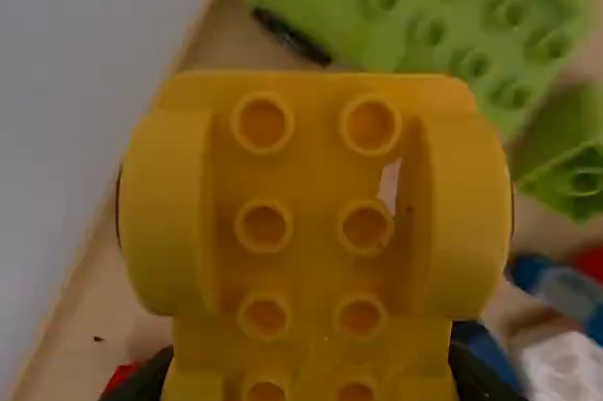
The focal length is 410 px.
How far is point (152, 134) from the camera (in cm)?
6.2
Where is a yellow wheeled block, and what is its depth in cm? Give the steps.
Pixel: (315, 219)
Opposite edges: (129, 269), (501, 269)
Size in pixels = 501 - 129 = 372 px
Real size: about 5.7 cm
Distance = focal length * real size / size in pixels = 410 * 5.7 / 372 = 6.3 cm
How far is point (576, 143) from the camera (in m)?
0.124
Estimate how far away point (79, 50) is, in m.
0.137
